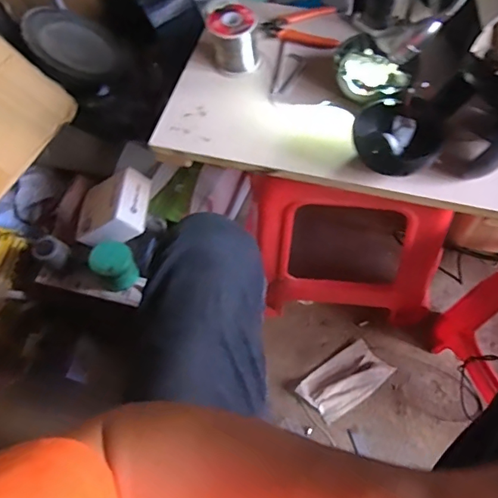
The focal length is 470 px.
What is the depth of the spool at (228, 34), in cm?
63.1
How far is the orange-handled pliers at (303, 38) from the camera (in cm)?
68.3
